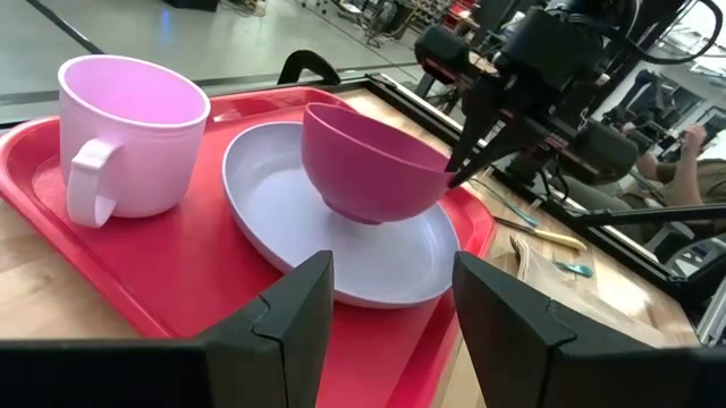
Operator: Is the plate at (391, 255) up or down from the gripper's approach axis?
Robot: down
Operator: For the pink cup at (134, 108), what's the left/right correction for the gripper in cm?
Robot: 18.9 to the left
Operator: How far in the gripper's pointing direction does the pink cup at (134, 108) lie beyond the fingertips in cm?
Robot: 19.2
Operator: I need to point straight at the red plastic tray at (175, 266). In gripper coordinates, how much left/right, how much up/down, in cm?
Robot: 14.8 to the left / 7.5 down
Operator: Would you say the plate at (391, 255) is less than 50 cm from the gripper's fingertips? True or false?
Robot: True.
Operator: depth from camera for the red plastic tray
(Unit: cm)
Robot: 26.3
